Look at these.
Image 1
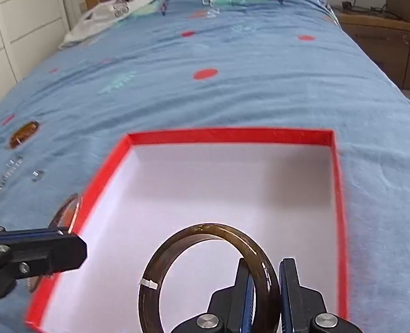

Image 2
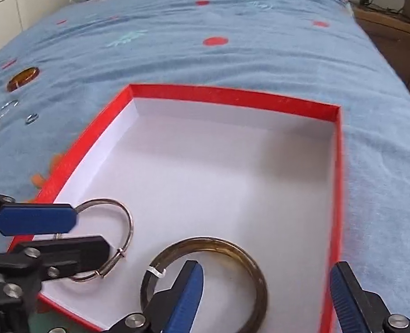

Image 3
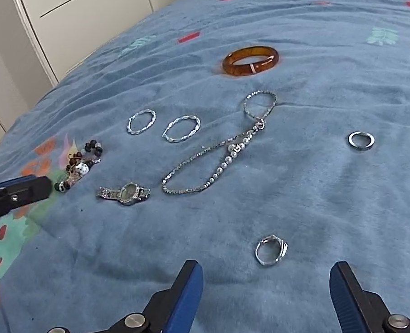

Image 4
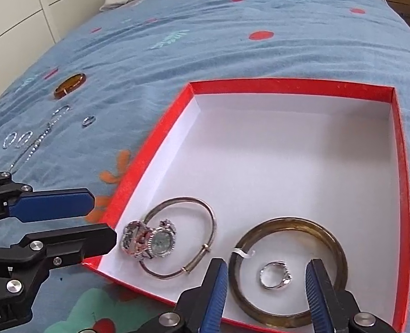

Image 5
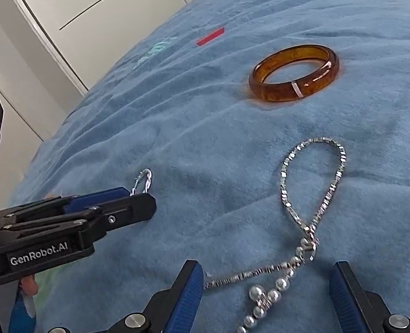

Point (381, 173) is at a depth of 117 millimetres.
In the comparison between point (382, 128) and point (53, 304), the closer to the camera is point (382, 128).
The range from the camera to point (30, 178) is 536 millimetres.
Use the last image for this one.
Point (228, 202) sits 161 millimetres from the camera.
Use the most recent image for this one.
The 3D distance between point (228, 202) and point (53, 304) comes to 190 millimetres.
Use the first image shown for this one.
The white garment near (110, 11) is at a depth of 1308 millimetres.
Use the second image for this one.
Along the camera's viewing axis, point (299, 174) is 206 millimetres out.
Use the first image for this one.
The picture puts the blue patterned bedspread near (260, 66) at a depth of 466 millimetres.
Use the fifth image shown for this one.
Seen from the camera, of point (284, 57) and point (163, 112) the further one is point (163, 112).
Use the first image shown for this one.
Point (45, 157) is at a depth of 377 millimetres.
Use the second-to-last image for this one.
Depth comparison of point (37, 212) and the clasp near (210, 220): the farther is the clasp near (210, 220).
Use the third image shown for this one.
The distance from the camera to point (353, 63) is 294 millimetres.
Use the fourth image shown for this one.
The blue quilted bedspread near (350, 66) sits 309 millimetres from the camera.
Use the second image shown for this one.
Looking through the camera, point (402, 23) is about 1048 millimetres away.
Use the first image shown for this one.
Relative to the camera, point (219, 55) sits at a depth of 559 millimetres.
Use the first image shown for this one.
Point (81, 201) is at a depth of 226 millimetres.
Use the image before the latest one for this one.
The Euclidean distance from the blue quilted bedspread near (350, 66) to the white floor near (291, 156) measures 186 millimetres.
